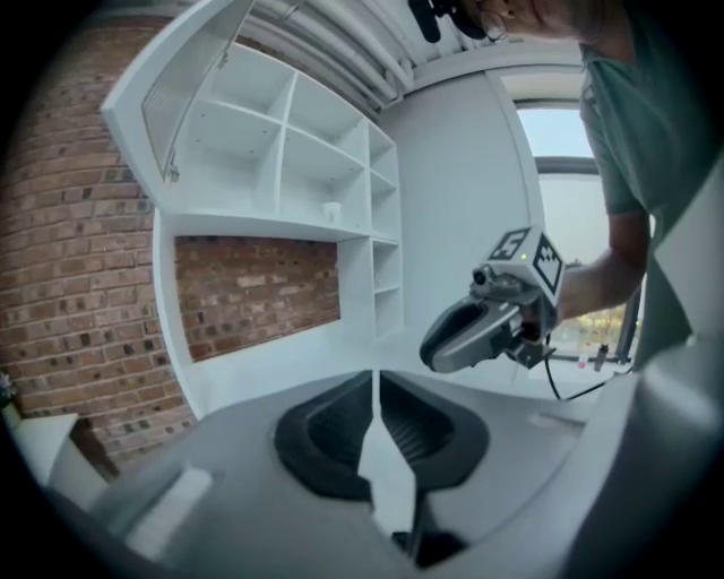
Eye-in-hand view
**Question:** Compute the depth of the point at 309,160 in camera coordinates. (in mm)
**Answer:** 581

**Question:** Guess how far the point at 223,214 is from the lens. (in mm)
**Answer:** 304

**Question:** Can you estimate how far the point at 273,205 is from the point at 322,187? (in mm)
**Answer:** 475

**Question:** is the point at 472,331 more distant from the lens than the point at 322,187
Yes or no?
**Answer:** No

**Question:** Is the camera more than 300 mm away from the point at 229,387? Yes or no?
**Answer:** Yes

**Question:** How far does the camera sit from the point at 222,198? (in mm)
**Answer:** 450

